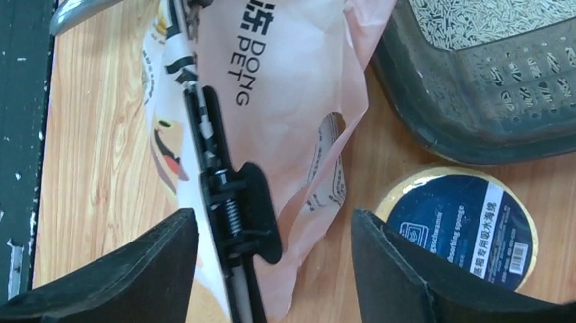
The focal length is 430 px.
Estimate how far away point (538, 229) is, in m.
0.31
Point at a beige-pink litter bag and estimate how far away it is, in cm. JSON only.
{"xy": [293, 19], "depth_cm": 19.5}
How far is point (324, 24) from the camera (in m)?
0.19
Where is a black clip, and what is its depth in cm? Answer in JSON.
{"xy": [235, 190], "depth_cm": 15.9}
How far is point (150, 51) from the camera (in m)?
0.25
